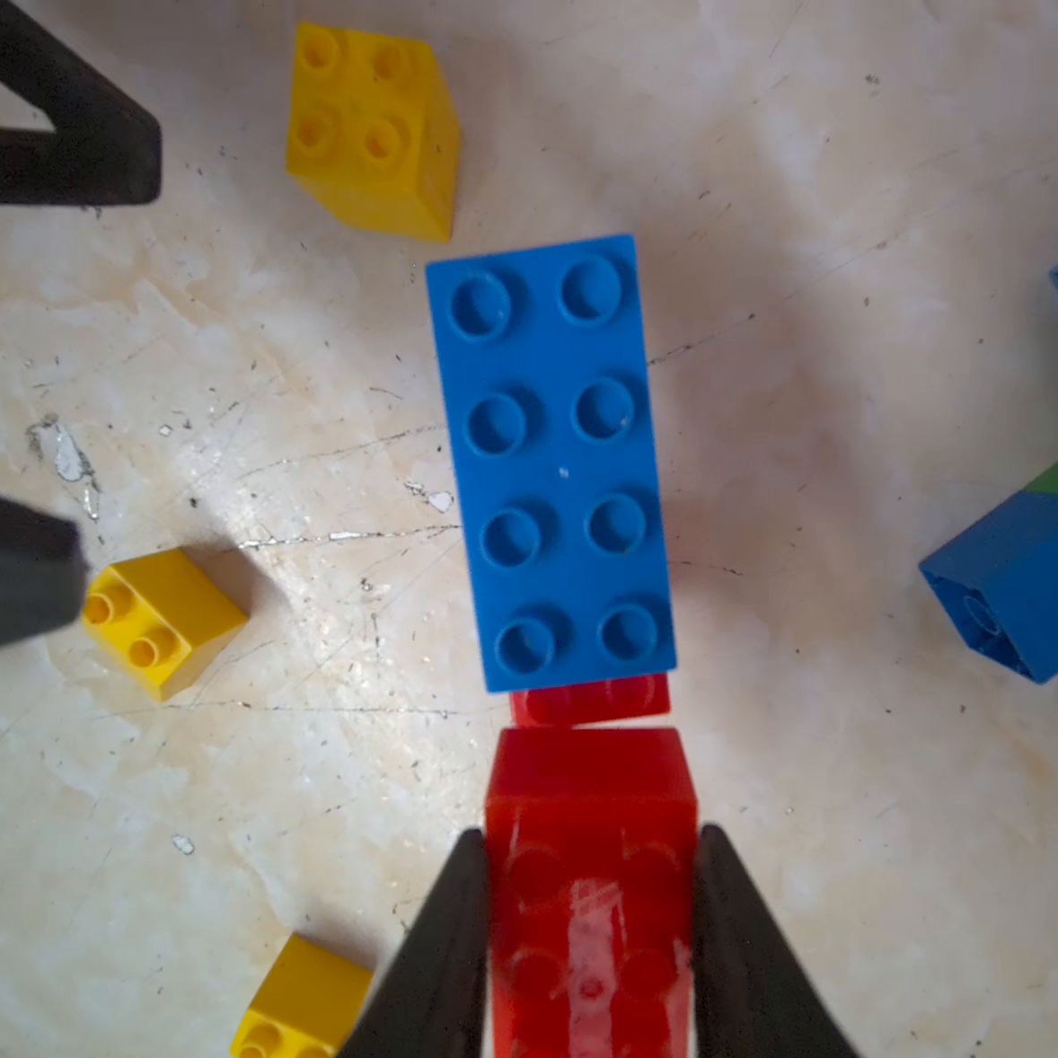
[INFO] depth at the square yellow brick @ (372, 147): 14.3 centimetres
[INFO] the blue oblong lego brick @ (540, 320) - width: 3.0 centimetres
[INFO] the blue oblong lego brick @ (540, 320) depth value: 9.0 centimetres
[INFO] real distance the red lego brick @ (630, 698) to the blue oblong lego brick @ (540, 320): 6.0 centimetres
